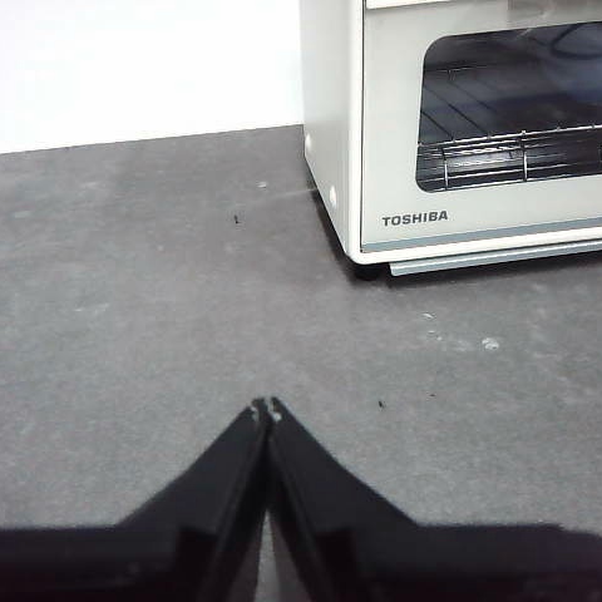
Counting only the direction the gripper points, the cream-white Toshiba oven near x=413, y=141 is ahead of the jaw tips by 9.4 in.
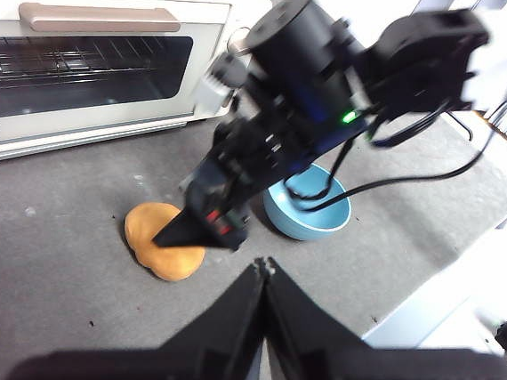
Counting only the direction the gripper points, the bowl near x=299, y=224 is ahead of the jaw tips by 13.1 in.
